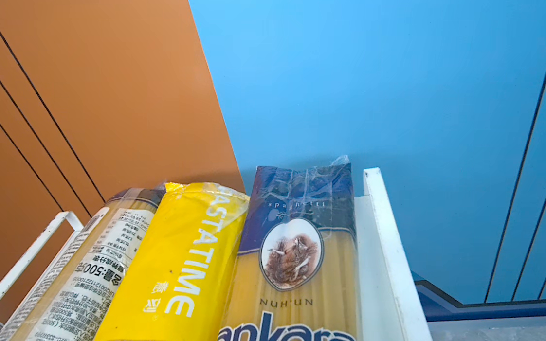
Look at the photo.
<question>Could you estimate how far the dark-blue Ankara pack at column 290, row 331 is from the camera?
[A] 7.5cm
[B] 15.2cm
[C] 3.7cm
[D] 30.8cm</question>
<answer>[B] 15.2cm</answer>
<question>Tell me the distance from the camera to the spot at column 516, row 236.
[A] 22.5cm
[B] 43.9cm</question>
<answer>[B] 43.9cm</answer>
<question>Estimate depth: the spot at column 120, row 54.
[A] 34.6cm
[B] 69.1cm
[C] 48.9cm</question>
<answer>[A] 34.6cm</answer>
<question>How much distance separates the camera from the spot at column 322, row 255?
[A] 8.8cm
[B] 19.1cm</question>
<answer>[B] 19.1cm</answer>
